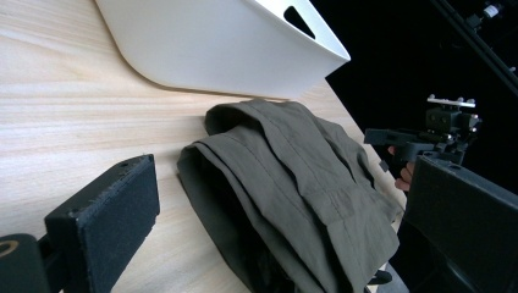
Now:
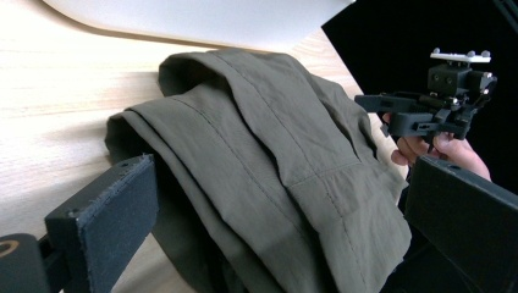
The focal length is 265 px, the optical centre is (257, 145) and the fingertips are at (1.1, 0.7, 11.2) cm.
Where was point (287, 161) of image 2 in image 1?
[303, 179]
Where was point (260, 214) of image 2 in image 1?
[286, 212]
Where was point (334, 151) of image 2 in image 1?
[335, 174]
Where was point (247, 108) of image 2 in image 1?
[274, 142]
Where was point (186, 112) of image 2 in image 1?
[234, 144]
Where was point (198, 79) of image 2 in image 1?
[234, 122]
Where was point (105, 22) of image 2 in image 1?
[170, 81]
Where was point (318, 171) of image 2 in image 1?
[324, 187]
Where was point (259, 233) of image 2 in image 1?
[286, 225]
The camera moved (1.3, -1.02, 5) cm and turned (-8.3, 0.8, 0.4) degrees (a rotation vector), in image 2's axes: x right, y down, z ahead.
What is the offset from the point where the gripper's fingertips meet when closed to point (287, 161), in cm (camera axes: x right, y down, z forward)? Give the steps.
Match in image 1: (303, 179)
Lens distortion: small
With the camera's turn undone = (303, 179) rotated by (8.3, -0.8, -0.4) degrees = (299, 140)
Disparity in y = 140 - 161 = -21 px
Pixels from centre = 140 - 145 = -5 px
Depth = (focal length · move down - pixels from centre · move ahead) / disparity = (265 · (-1.02) - (-5) · 5) / (-21) = (-270.3 - (-25)) / (-21) = -245.3 / (-21) = 11.7 cm
Right of the camera = (x - centre x) · depth / focal length = (287 - 257) · 11.7 / 265 = 1.3 cm
Down from the camera = (y - centre y) · depth / focal length = (161 - 145) · 11.7 / 265 = 0.7 cm
Offset = (right, down, depth) - fingertips = (1.3, 0.7, 11.7) - (1.1, 0.7, 11.2) = (0.2, 0.0, 0.5) cm
Between the fingers? yes
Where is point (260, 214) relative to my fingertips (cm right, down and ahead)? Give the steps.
Match in image 1: (286, 212)
Lens distortion: small
With the camera's turn undone = (286, 212) rotated by (8.3, -0.8, -0.4) degrees = (282, 172)
Disparity in y = 172 - 214 = -42 px
Pixels from centre = 172 - 145 = 27 px
Depth = (focal length · move down - pixels from centre · move ahead) / disparity = (265 · (-1.02) - 27 · 5) / (-42) = (-270.3 - 135) / (-42) = -405.3 / (-42) = 9.7 cm
Right of the camera = (x - centre x) · depth / focal length = (260 - 257) · 9.7 / 265 = 0.1 cm
Down from the camera = (y - centre y) · depth / focal length = (214 - 145) · 9.7 / 265 = 2.5 cm
Offset = (right, down, depth) - fingertips = (0.1, 2.5, 9.7) - (1.1, 0.7, 11.2) = (-1.0, 1.8, -1.5) cm
Between the fingers? maybe
